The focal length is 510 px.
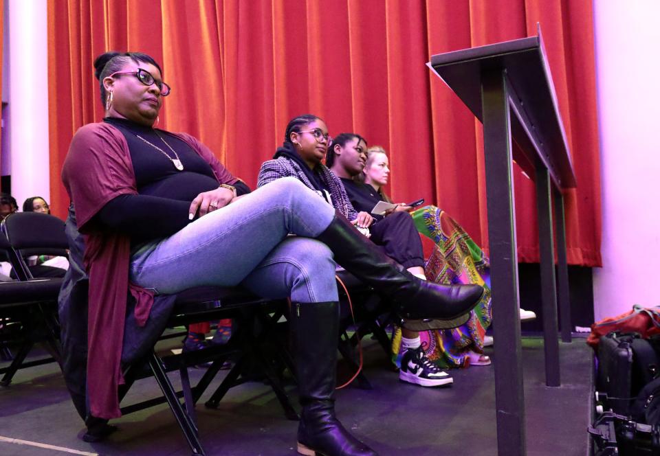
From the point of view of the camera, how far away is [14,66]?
165 inches

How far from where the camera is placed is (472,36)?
8.50 ft

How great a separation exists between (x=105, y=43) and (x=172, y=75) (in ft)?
2.40

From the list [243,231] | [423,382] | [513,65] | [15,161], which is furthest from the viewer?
[15,161]

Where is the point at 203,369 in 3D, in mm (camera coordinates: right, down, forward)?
(-542, 604, 2182)

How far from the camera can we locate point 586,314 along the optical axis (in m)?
2.53

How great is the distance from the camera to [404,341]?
75.7 inches

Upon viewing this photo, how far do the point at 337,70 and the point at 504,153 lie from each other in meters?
2.26

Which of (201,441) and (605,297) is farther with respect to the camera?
(605,297)

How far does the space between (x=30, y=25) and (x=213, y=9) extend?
1.84 meters

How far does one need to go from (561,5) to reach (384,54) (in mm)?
918

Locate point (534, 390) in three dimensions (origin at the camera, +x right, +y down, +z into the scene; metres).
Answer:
(0.65, 0.51, 1.61)

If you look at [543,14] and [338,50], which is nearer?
[543,14]

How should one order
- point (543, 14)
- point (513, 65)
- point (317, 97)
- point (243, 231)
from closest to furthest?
point (513, 65) < point (243, 231) < point (543, 14) < point (317, 97)

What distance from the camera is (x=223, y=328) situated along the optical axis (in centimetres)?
253

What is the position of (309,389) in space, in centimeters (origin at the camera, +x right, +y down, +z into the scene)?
(-5, 36, 113)

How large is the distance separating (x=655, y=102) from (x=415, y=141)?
3.76ft

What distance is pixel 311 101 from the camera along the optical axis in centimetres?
303

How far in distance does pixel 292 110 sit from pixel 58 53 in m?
2.17

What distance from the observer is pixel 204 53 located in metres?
3.38

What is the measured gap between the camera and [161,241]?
4.17ft

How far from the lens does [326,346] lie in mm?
1152

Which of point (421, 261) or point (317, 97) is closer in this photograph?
point (421, 261)
